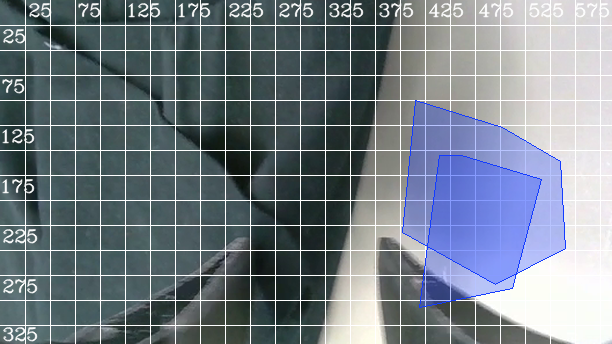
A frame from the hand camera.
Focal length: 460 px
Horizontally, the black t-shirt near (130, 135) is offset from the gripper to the left.
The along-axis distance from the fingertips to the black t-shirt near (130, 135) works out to 4.7 cm.
